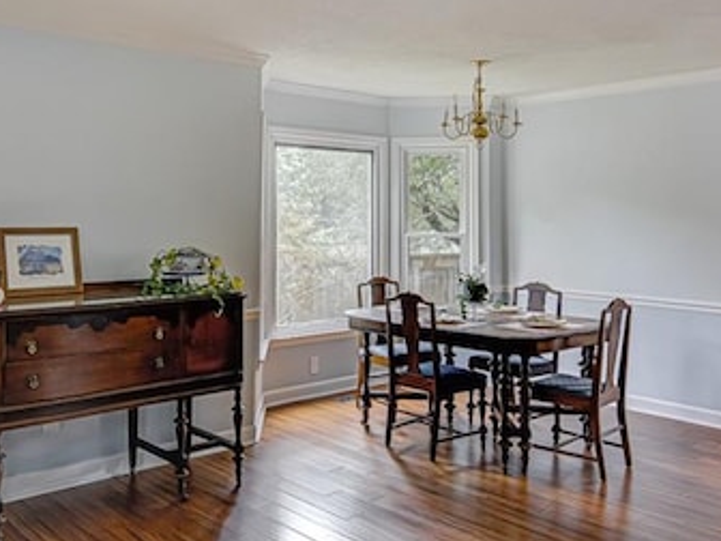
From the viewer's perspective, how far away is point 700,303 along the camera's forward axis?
5542 millimetres

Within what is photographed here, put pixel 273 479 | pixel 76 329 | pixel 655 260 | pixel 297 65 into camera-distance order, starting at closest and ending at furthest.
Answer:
pixel 76 329 < pixel 273 479 < pixel 297 65 < pixel 655 260

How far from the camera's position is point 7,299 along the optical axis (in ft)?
11.0

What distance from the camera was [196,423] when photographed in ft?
14.5

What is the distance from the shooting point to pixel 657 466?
4.53 m

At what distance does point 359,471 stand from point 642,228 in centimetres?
294

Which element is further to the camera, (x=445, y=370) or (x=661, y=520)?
(x=445, y=370)

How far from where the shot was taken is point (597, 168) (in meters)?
6.03

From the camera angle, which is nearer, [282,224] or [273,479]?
[273,479]

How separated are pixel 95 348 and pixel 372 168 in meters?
3.46

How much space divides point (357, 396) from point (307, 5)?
3.22m

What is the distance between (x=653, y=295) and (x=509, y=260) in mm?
1241

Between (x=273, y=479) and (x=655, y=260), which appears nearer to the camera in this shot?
(x=273, y=479)

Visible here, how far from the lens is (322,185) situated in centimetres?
598

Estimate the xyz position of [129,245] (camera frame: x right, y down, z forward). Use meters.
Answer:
(-1.28, -0.14, 4.05)

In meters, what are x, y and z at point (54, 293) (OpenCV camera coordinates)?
(-1.53, 0.11, 3.61)

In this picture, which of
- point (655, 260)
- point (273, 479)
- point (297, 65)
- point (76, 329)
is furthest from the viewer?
point (655, 260)

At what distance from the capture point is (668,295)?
5.71 meters

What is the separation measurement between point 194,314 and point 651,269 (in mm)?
3562

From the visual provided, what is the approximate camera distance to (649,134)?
5.72 meters

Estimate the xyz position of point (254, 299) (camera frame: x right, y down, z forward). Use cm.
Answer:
(-68, 18, 471)

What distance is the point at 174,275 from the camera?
3.87m

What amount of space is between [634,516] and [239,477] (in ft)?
6.31
